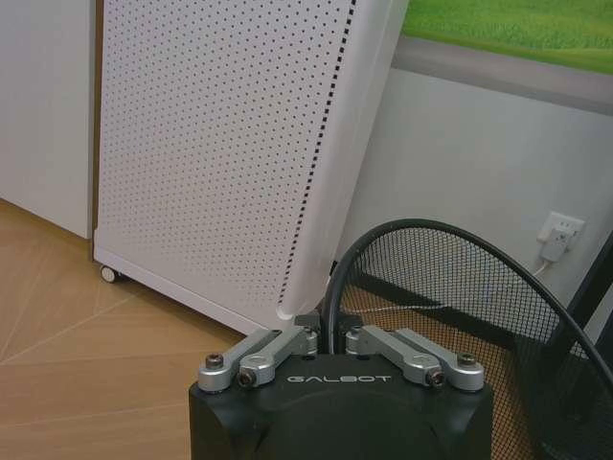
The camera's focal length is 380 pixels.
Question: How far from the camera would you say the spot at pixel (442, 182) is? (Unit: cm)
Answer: 110.2 cm

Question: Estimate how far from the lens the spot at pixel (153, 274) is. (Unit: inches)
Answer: 35.9 in

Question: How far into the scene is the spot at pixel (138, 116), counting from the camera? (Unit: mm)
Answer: 802 mm

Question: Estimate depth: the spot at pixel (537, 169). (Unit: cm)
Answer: 99.7 cm

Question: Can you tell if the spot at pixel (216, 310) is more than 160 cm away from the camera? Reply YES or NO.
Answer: NO

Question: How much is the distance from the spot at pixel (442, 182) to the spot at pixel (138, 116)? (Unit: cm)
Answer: 81.9 cm

